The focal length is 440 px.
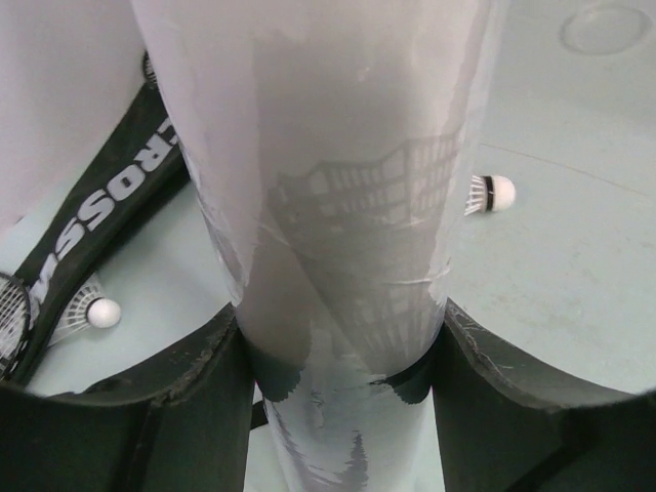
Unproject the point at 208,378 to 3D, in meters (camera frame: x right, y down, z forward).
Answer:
(-0.022, 0.024, 0.081)

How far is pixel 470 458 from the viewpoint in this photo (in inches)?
3.54

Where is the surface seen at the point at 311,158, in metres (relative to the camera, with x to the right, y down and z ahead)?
(-0.002, -0.013, 0.065)

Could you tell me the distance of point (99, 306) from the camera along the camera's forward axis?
406mm

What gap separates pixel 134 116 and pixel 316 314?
58.8 centimetres

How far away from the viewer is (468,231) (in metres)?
0.325

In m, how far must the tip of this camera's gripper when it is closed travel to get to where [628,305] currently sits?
0.208

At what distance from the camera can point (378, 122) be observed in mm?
62

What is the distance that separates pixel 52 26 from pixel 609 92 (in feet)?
2.002

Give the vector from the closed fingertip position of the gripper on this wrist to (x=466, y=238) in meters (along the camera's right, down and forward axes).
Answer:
(0.096, -0.024, 0.174)

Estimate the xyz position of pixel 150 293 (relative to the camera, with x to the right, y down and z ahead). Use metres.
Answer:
(-0.165, 0.044, 0.420)

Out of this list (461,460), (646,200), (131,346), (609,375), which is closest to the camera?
(461,460)

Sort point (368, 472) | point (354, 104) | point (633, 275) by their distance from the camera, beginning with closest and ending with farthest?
point (354, 104)
point (368, 472)
point (633, 275)

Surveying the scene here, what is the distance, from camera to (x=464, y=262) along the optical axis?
313mm

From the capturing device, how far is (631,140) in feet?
1.017

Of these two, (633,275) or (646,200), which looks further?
(646,200)

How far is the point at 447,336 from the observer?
10.8cm

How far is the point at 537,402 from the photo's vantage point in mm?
57

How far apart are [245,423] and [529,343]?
0.219m

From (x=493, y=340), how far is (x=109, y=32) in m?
0.661

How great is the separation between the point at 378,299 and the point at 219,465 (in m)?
0.045

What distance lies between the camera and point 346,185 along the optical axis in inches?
2.67

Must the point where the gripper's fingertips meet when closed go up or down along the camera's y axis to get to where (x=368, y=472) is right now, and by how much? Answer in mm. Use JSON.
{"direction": "down", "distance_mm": 54}

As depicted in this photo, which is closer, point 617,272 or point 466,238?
point 617,272

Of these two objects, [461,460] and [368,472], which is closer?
[461,460]

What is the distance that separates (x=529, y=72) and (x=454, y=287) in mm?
217

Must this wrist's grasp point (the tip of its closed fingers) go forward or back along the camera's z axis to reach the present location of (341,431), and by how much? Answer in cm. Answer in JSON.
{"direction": "back", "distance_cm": 3.0}
